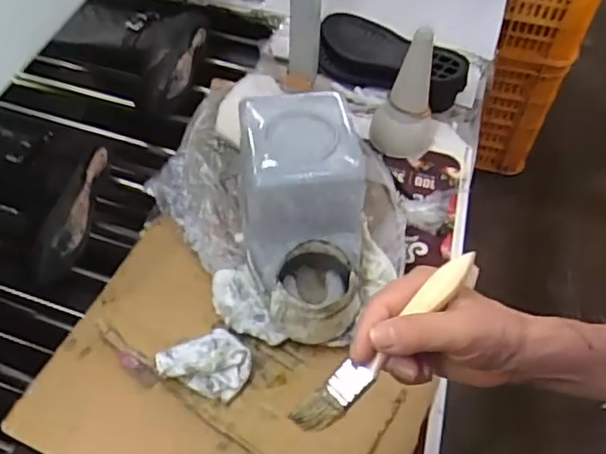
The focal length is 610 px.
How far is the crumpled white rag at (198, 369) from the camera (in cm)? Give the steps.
Edge pixels: (154, 365), (252, 365)
Real span parallel to the image plane ≈ 8.2 cm
Span in pixels = 252 - 154 = 98 px
Distance = focal length · real span / span in pixels = 610 · 8.2 / 98 = 51.0 cm
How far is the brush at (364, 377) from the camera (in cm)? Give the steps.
Edge pixels: (475, 255), (302, 429)
Real span parallel to the image plane ≈ 15.1 cm
Span in pixels = √((475 - 302)² + (429 - 255)²) = 245 px
Distance = focal length · real span / span in pixels = 610 · 15.1 / 245 = 37.6 cm
